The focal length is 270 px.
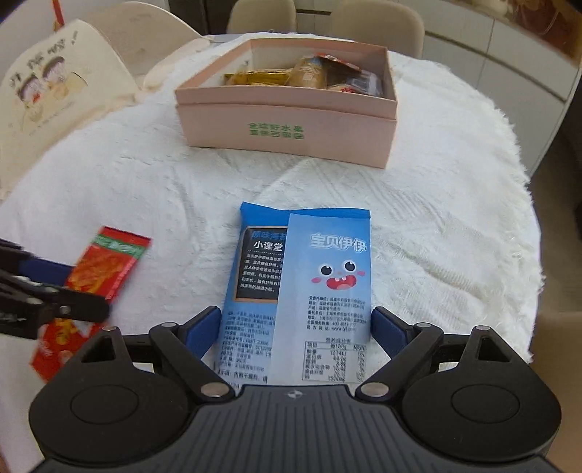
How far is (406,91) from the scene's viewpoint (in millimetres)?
324

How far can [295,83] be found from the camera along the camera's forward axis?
0.246 meters

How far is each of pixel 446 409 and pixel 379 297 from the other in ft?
0.381

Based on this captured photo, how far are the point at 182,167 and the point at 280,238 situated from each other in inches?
5.91

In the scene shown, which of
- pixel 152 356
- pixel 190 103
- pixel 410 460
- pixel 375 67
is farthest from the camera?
pixel 375 67

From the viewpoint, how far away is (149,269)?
0.175 meters

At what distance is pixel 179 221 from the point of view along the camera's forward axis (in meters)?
0.199

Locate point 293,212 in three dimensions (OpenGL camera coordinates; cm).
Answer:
(-0.1, 2.2, -18.0)

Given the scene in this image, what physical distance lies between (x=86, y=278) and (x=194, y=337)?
129 millimetres

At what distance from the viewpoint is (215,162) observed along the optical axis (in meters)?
0.238

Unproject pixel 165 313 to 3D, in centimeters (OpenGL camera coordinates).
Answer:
(-8.2, -4.4, -15.6)

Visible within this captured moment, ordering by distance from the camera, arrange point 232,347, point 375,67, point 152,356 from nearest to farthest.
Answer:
point 152,356, point 232,347, point 375,67

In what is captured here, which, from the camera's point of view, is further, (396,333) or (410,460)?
(396,333)

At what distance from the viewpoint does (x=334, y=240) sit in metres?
0.150

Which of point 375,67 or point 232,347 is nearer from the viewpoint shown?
point 232,347

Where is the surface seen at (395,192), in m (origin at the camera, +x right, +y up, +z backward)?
(0.083, 0.043, -0.208)

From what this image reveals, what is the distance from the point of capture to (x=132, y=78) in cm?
34.6

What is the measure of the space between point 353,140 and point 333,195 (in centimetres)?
5.2

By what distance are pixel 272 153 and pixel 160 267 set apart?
14.0 centimetres

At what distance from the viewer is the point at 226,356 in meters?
0.118

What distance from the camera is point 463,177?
0.220 meters

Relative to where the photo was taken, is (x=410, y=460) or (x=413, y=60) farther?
(x=413, y=60)

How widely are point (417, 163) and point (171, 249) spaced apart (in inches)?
8.89
